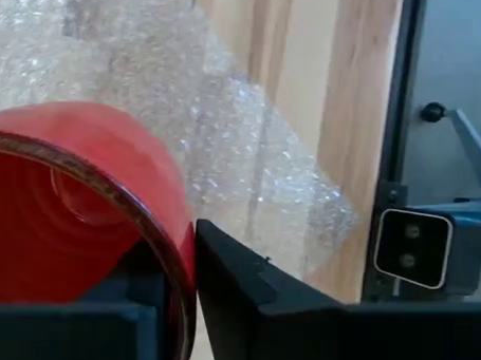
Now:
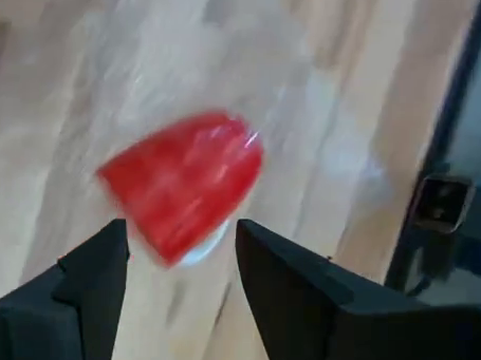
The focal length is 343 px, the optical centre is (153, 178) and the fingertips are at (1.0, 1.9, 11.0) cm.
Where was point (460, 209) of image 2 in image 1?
[443, 257]
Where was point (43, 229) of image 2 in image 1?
out of view
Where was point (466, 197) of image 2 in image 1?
[447, 239]
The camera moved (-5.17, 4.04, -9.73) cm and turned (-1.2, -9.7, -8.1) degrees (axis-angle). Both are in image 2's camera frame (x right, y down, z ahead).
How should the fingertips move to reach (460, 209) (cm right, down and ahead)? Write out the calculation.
Same point in image 1: (443, 257)
Lens distortion: small
Without the rotation = (443, 257) rotated by (1.2, 9.7, 8.1) degrees = (540, 314)
Parallax in y = 314 - 209 = 105 px
Pixels from centre = 314 - 178 = 136 px
Depth = (focal length * move down - pixels from centre * move ahead) / parallax = (343 * 4.04 - 136 * (-9.73)) / 105 = (1385.72 - (-1323.28)) / 105 = 2709 / 105 = 25.8 cm
Right of the camera ~ 23.4 cm
Down from the camera ~ 2.4 cm
Offset = (right, down, depth) - fingertips = (23.4, 2.4, 25.8) - (1.0, 1.9, 11.0) = (22.4, 0.5, 14.8) cm
Between the fingers? no
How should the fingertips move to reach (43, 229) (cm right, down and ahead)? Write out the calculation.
Same point in image 1: out of view, so can't triangulate
Depth by eye ~ 30.3 cm
Right of the camera = (x - centre x) * depth / focal length = (43 - 153) * 30.3 / 343 = -9.7 cm
Down from the camera = (y - centre y) * depth / focal length = (229 - 178) * 30.3 / 343 = 4.5 cm
Offset = (right, down, depth) - fingertips = (-9.7, 4.5, 30.3) - (1.0, 1.9, 11.0) = (-10.7, 2.6, 19.3) cm
Between the fingers? no
